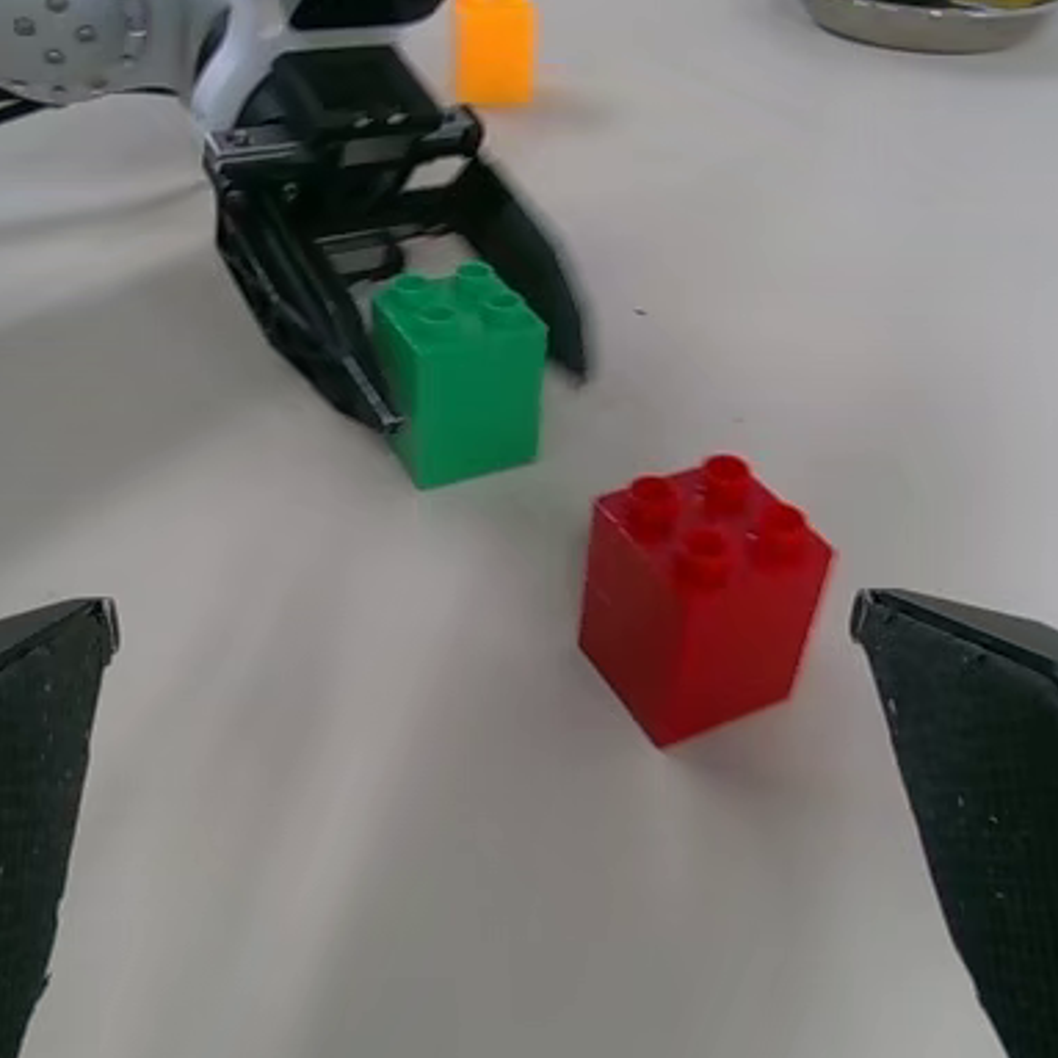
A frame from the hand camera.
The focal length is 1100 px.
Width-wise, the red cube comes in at five centimetres.
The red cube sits eighteen centimetres from the camera.
